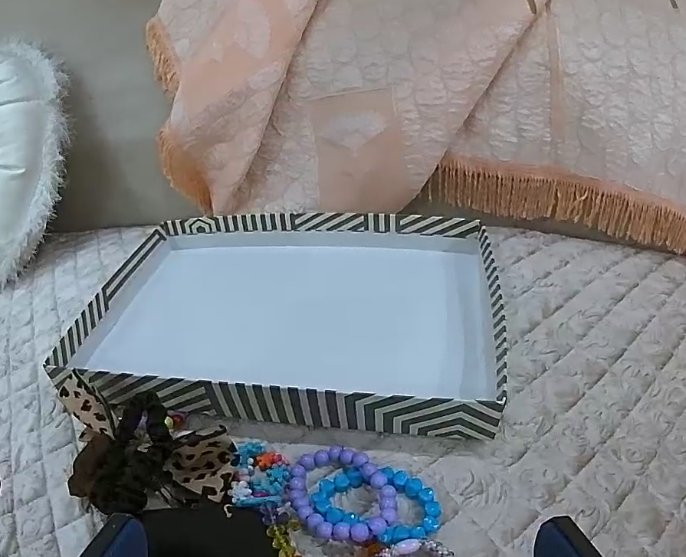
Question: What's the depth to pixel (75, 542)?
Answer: About 22.5 cm

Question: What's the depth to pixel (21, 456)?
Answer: About 28.6 cm

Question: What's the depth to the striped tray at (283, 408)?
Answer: About 27.8 cm

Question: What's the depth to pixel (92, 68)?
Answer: About 53.2 cm

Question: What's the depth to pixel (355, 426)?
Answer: About 27.8 cm

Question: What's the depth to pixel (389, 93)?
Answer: About 44.1 cm

